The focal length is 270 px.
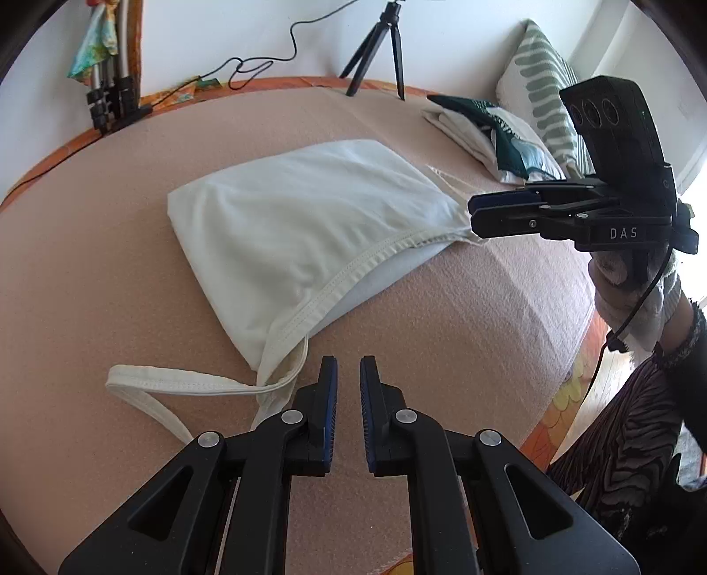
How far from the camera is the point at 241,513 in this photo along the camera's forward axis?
40mm

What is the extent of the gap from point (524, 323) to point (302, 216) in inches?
7.80

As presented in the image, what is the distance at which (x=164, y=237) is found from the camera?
161 mm

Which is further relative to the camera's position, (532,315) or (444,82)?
(444,82)

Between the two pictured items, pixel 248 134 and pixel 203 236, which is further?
pixel 248 134

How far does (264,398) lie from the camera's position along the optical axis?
12.3 cm

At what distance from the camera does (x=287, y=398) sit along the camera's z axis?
12.6cm

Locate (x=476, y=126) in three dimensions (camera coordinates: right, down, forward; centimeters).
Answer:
(18.7, -24.5, 31.1)

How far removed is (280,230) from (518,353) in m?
0.197

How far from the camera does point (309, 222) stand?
0.161 meters

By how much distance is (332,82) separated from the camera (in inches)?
15.55

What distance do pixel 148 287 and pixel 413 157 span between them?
29.6 centimetres

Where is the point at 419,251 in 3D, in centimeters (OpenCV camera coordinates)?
(5.0, -2.9, 18.5)

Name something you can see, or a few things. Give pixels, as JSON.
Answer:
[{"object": "window", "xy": [695, 172]}]

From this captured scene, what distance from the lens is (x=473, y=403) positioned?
0.153 metres

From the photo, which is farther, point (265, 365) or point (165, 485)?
point (265, 365)

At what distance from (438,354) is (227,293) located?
133 mm

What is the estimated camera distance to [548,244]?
0.281m
